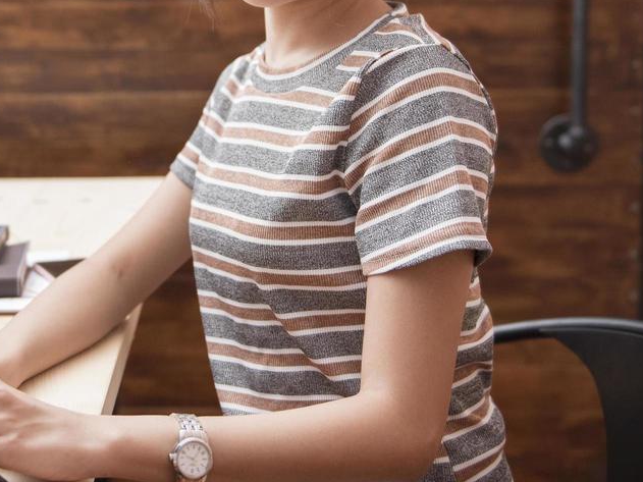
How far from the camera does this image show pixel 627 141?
7.73ft

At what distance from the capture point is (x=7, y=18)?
2.28 metres

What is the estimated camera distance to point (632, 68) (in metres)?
2.33

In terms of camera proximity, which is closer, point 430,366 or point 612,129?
point 430,366

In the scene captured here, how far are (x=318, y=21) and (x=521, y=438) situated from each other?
146 cm

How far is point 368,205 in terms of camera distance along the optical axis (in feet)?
3.31

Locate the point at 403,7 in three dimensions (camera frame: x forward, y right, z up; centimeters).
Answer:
(120, 8, 22)

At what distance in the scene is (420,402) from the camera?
0.97 metres

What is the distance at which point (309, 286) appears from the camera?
3.57 feet

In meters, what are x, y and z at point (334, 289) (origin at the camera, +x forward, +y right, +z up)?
(1.08, 0.01, -0.04)

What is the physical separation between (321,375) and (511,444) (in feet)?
4.68

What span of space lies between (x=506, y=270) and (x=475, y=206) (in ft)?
4.71

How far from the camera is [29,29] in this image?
228cm

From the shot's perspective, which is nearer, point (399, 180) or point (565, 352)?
point (399, 180)

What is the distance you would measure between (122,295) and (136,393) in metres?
1.18

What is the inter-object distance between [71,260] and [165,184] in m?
0.30

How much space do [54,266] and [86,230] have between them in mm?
171

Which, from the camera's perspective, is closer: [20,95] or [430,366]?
[430,366]

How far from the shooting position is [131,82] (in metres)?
2.31

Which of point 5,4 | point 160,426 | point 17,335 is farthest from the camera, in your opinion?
point 5,4

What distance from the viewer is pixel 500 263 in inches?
93.9

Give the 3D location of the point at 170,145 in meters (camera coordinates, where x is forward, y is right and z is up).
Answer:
(2.33, -0.28, 0.18)

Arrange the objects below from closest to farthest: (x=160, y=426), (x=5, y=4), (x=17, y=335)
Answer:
(x=160, y=426)
(x=17, y=335)
(x=5, y=4)
